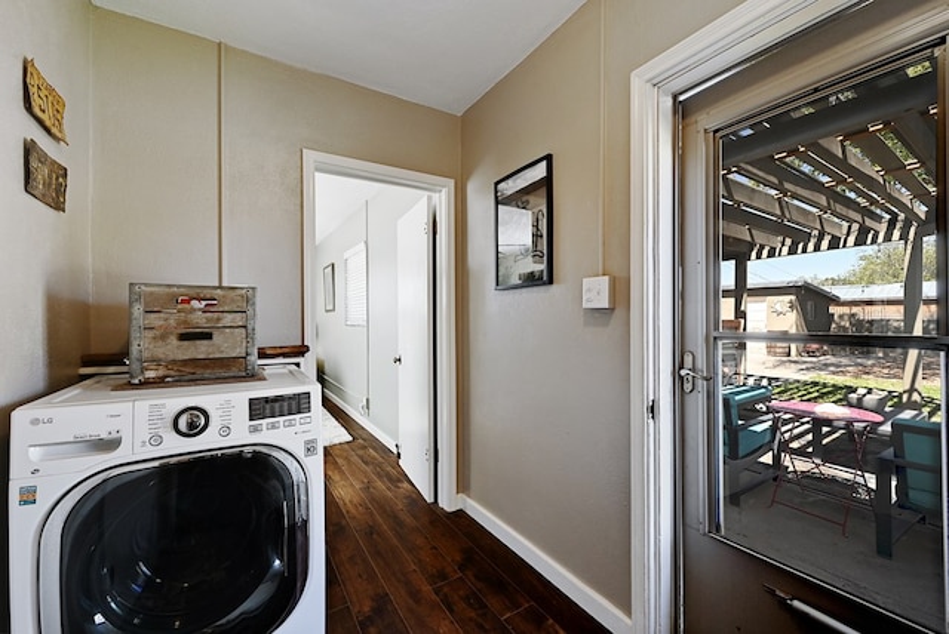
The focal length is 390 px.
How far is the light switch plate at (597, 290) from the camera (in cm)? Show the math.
Endpoints: (597, 275), (597, 309)
Physical size: about 13.1 cm
Apparent size = 309 - 275 = 34 px
Distance = focal length * physical size / apparent size = 390 * 13.1 / 34 = 150.3 cm
